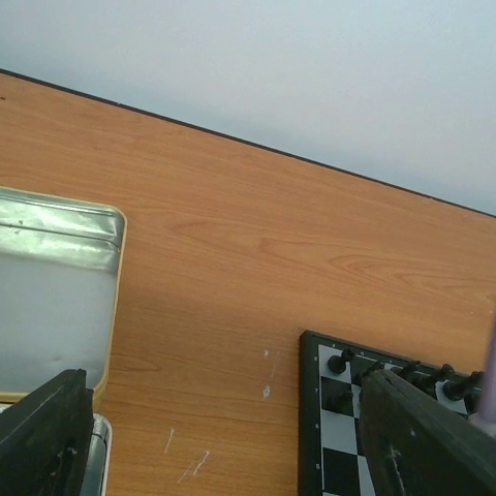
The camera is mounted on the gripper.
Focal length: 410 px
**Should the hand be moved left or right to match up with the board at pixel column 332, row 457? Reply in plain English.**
The board at pixel column 332, row 457? right.

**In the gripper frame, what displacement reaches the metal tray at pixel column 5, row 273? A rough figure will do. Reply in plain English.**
The hand-frame displacement from the fingertips to the metal tray at pixel column 5, row 273 is 0.20 metres left, 0.10 metres down and 0.25 metres forward.

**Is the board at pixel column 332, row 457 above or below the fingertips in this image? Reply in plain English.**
In the image, the board at pixel column 332, row 457 is below the fingertips.

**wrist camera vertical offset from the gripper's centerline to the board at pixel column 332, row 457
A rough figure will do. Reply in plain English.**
That's 0.22 metres down, gripper frame.

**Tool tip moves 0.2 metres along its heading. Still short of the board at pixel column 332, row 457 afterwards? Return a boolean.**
False

